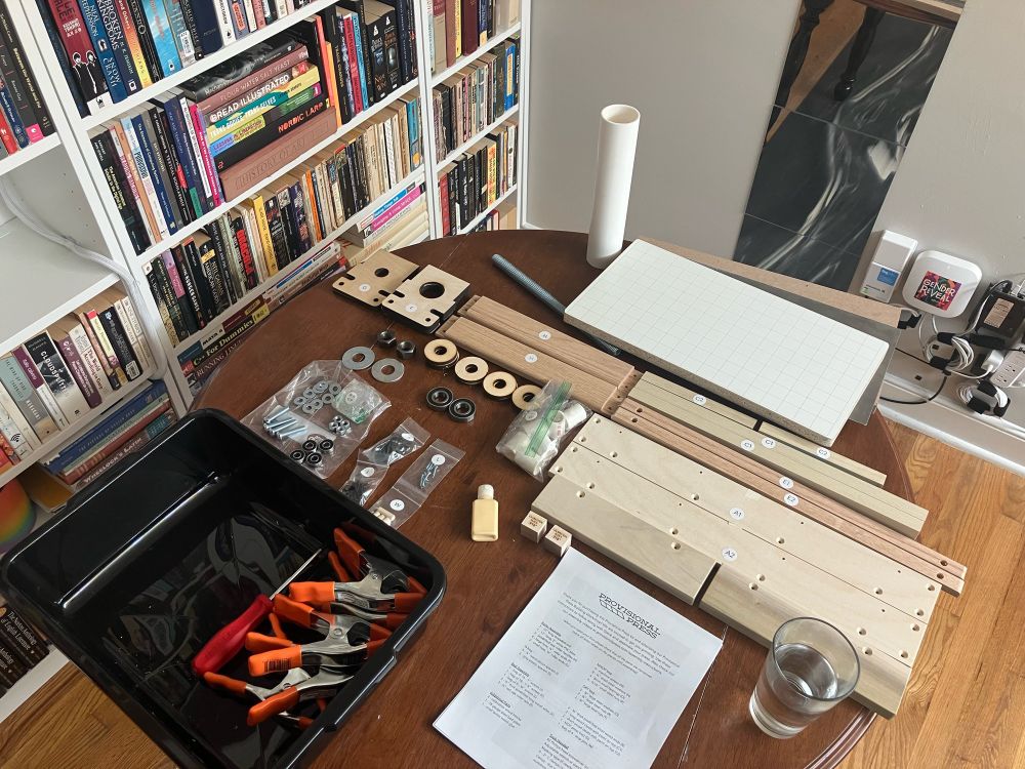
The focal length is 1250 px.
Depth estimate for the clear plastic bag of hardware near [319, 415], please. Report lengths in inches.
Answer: In camera coordinates, the clear plastic bag of hardware near [319, 415] has a depth of 62.7in.
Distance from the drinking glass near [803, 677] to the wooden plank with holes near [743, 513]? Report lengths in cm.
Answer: From the wooden plank with holes near [743, 513] to the drinking glass near [803, 677] it is 21.0cm.
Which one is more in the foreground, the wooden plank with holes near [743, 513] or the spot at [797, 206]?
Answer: Between the wooden plank with holes near [743, 513] and the spot at [797, 206], the one closer to the camera is the wooden plank with holes near [743, 513].
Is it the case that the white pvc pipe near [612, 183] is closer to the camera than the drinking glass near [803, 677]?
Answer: no
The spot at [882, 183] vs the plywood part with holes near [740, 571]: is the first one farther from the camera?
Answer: yes
